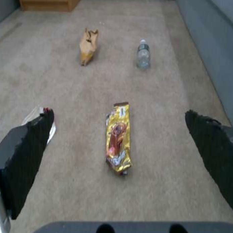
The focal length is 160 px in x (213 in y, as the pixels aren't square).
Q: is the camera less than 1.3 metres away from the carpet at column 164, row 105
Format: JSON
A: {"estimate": true}
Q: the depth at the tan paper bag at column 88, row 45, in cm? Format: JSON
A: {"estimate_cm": 73.7}
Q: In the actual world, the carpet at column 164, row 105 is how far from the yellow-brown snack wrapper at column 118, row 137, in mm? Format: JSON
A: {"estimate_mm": 204}
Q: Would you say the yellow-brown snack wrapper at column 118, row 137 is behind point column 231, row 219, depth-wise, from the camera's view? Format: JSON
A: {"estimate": true}
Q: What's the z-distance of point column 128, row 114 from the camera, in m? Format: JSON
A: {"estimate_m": 0.506}
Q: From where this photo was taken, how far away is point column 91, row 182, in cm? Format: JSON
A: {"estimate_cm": 39.1}
